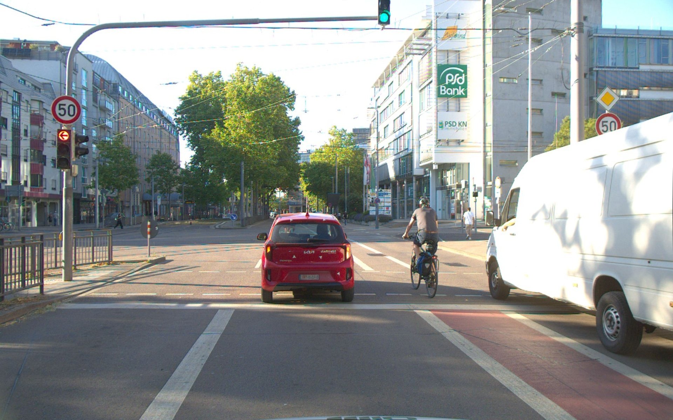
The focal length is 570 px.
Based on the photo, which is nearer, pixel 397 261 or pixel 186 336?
pixel 186 336

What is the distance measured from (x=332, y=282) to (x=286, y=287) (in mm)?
751

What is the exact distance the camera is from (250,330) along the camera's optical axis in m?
7.48

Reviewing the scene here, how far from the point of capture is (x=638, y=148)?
639 centimetres

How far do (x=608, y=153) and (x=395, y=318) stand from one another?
3563 millimetres

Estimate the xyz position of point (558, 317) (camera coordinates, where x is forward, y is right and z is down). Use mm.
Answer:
(8637, 3304, 1624)

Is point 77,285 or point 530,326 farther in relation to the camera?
point 77,285

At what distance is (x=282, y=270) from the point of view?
358 inches

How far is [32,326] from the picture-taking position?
7.54 m

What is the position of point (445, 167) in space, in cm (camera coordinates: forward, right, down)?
(7036, 1285, -470)

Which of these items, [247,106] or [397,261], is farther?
[247,106]

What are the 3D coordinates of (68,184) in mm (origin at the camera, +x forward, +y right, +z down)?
(78669, -38081, -2889)

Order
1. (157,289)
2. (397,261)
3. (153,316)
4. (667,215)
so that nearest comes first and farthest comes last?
(667,215)
(153,316)
(157,289)
(397,261)

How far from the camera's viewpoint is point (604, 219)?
22.6ft

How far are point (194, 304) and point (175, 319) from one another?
1.19 m

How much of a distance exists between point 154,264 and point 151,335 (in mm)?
9663

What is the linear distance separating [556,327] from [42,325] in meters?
7.04

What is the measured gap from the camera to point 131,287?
447 inches

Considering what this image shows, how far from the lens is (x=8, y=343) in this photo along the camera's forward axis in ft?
21.5

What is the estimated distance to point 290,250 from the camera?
29.8ft

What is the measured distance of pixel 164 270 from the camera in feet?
48.5

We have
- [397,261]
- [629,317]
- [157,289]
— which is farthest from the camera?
[397,261]

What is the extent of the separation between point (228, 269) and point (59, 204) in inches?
2735
